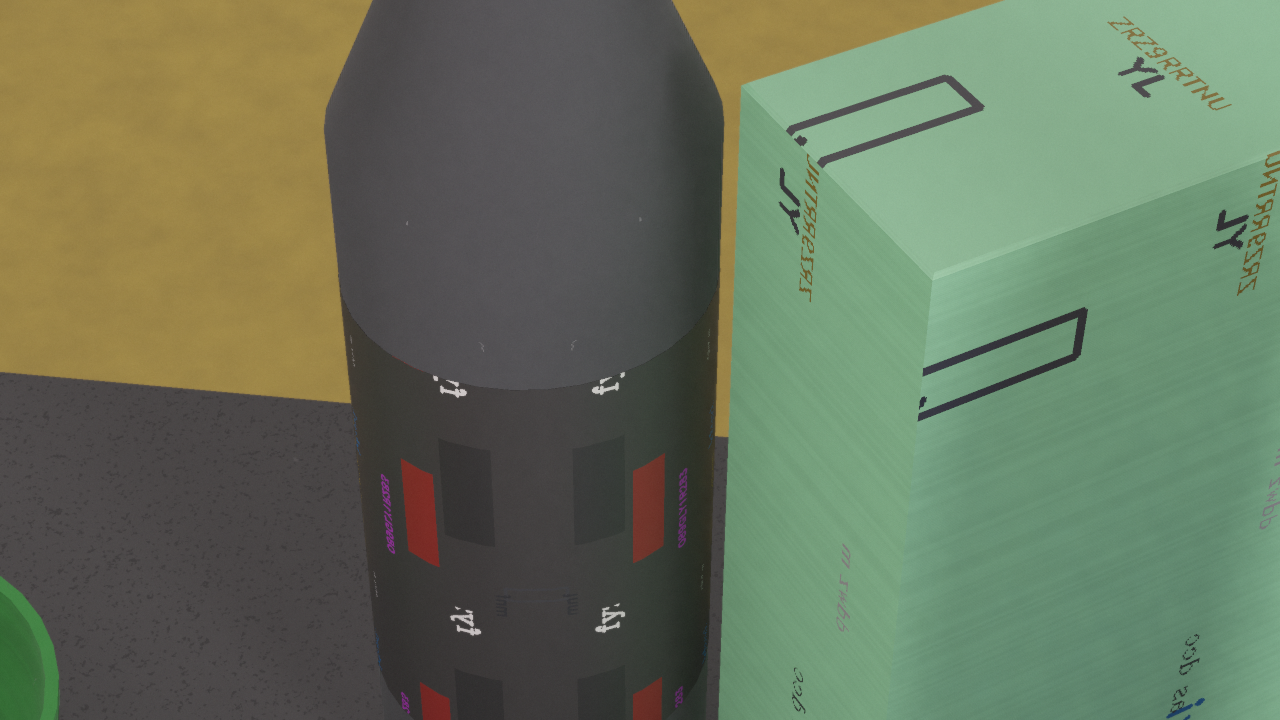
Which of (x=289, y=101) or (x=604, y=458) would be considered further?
(x=289, y=101)

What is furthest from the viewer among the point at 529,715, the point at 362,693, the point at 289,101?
the point at 289,101

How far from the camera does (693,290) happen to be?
18.79 inches

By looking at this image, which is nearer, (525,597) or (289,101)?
(525,597)

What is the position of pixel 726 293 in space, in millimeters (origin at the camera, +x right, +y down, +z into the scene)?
(74, -57, 2145)

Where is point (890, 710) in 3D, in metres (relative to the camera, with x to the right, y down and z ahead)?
(0.047, 0.065, 0.465)

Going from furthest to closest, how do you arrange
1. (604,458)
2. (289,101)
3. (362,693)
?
(289,101)
(362,693)
(604,458)

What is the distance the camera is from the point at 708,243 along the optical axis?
476mm

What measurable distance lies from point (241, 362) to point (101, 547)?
4.738 feet

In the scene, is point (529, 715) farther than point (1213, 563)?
Yes

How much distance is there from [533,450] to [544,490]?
1.1 centimetres

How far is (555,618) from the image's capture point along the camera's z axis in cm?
51.3

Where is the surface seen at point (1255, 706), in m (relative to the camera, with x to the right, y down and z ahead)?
(0.132, 0.074, 0.535)

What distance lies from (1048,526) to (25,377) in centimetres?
34.6

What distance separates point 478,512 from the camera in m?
0.49

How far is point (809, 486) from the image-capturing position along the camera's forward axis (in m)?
0.46

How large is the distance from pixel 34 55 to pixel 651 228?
2.06 m

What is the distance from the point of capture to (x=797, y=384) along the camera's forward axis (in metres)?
0.45

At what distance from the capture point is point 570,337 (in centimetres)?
46.3

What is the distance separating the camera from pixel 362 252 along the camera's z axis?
466 millimetres

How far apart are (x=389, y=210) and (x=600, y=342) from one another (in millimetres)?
47

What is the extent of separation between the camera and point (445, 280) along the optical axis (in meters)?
0.46

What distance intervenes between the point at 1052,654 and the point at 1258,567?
0.166 ft
